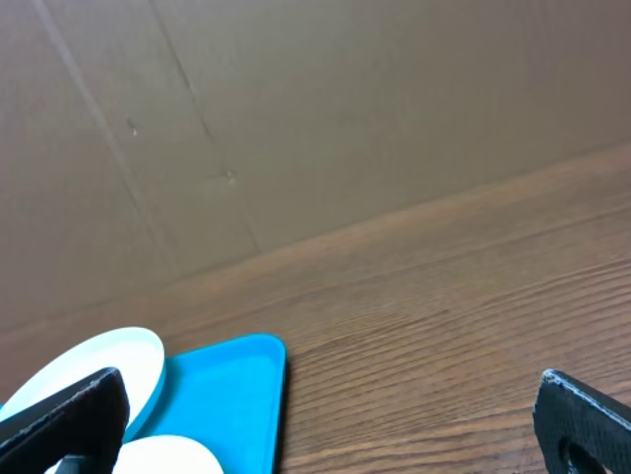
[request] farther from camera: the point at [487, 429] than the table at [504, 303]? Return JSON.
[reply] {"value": false}
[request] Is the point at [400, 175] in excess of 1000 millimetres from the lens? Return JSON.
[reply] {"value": false}
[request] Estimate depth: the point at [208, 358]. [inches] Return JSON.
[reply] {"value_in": 17.1}
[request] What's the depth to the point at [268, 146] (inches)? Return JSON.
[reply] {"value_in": 23.5}
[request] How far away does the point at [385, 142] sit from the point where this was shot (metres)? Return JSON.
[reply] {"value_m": 0.583}
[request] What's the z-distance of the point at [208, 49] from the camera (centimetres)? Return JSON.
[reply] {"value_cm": 54.8}
